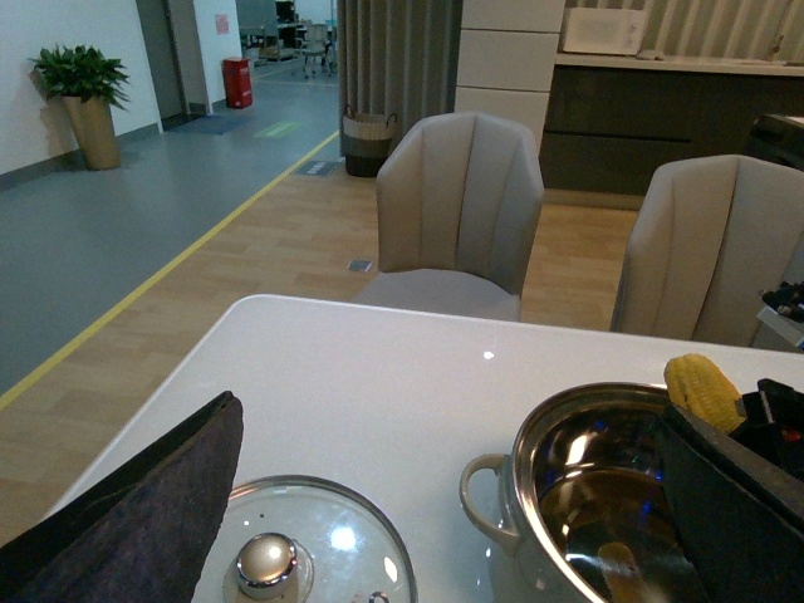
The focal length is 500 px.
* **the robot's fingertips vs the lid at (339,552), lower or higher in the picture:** higher
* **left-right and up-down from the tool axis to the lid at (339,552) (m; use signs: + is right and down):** [-0.064, 0.344]
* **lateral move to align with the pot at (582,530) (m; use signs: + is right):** 0.145
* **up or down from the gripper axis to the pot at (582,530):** down
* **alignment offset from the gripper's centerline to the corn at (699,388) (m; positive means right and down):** [0.205, 0.159]
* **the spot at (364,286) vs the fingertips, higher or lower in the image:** higher
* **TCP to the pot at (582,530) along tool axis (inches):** 7.6
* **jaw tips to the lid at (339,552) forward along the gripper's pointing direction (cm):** 20.1
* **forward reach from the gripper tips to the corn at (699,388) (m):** 0.202
